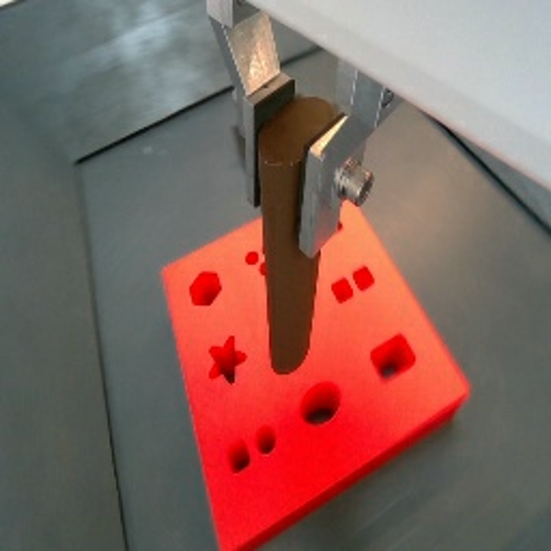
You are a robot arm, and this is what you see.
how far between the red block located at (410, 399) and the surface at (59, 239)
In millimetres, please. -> 448 mm
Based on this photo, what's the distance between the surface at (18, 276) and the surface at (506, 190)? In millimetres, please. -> 607 mm
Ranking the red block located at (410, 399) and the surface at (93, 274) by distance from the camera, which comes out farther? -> The surface at (93, 274)
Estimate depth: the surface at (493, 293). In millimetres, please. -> 378 mm
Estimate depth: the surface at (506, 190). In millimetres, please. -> 441 mm
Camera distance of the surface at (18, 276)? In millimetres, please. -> 375 mm
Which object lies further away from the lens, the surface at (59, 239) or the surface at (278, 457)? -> The surface at (59, 239)
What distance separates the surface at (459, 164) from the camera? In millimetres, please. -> 471 mm
